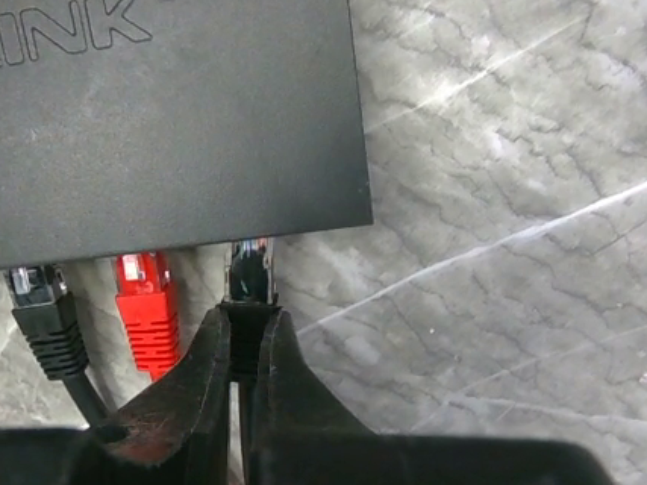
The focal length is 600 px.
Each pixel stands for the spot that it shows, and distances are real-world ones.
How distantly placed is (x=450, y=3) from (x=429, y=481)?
5.07 inches

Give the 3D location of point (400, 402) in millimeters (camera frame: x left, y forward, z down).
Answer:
(-21, 164, 44)

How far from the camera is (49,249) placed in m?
0.128

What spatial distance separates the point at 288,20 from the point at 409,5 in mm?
36

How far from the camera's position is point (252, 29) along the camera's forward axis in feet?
0.389

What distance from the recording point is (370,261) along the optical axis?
15.5 cm

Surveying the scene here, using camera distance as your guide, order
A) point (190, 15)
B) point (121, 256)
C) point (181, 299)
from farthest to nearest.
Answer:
point (181, 299)
point (121, 256)
point (190, 15)

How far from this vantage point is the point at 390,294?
157 mm

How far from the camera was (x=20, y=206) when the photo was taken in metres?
0.126

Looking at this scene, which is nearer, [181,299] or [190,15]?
[190,15]

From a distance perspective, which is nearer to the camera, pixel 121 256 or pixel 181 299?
pixel 121 256

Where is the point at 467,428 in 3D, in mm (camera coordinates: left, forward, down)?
(-39, 165, 51)

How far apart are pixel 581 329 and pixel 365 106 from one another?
0.079m

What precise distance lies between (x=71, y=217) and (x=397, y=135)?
7.8 centimetres

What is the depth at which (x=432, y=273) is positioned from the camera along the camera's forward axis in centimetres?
15.5

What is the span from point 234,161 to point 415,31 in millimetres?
54

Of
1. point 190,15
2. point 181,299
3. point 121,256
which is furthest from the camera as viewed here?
point 181,299

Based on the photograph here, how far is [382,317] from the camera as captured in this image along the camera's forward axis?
0.158m

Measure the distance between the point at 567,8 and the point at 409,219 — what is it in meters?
0.059

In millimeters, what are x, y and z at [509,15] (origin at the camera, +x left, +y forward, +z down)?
(-42, 140, -52)

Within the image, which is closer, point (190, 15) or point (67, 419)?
point (190, 15)

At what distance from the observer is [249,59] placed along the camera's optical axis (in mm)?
120

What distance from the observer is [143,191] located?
125 millimetres
